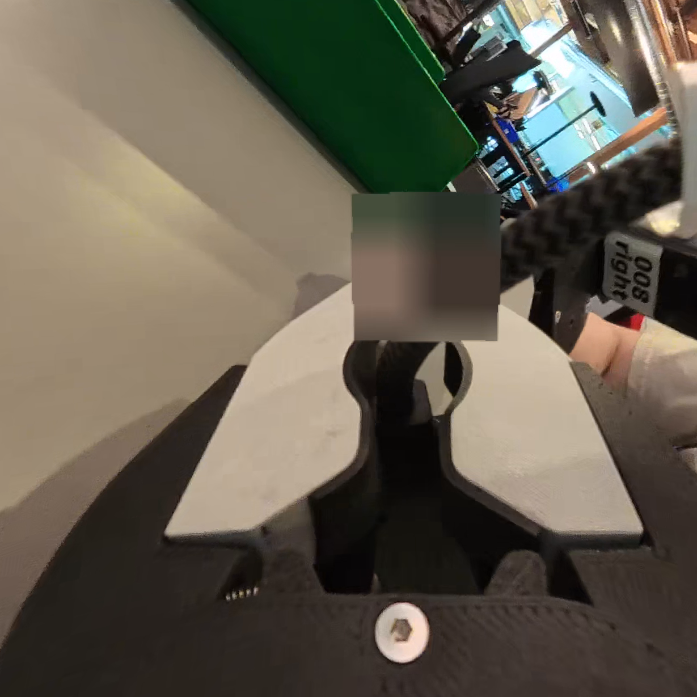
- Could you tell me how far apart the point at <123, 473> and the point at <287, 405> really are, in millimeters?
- roughly 27 mm
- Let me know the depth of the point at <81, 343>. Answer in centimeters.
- roughly 14.9 cm
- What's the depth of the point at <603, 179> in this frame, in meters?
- roughly 0.062 m
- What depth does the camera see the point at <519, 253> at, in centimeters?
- roughly 7.2 cm
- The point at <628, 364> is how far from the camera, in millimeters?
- roughly 412 mm
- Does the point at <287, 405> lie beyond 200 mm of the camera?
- no
